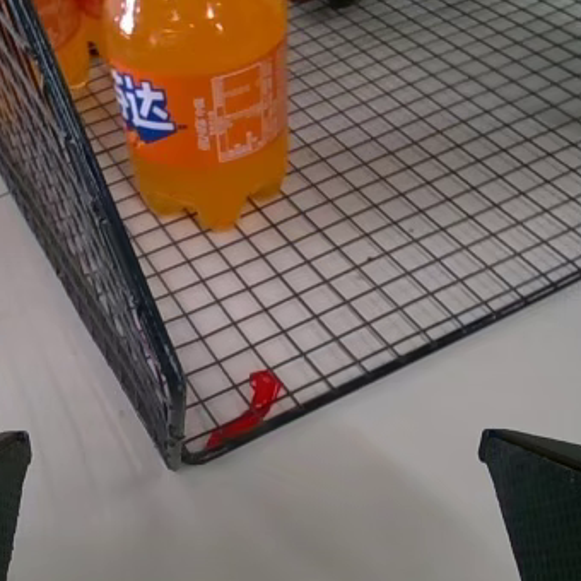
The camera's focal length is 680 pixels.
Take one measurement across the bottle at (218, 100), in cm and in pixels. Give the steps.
Real size ≈ 5.8 cm
Opposite edges: (118, 100), (286, 100)
Size in pixels = 286 - 118 = 168 px
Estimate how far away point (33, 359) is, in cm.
23.7
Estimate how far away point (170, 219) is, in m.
0.272
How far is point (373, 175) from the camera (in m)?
0.275
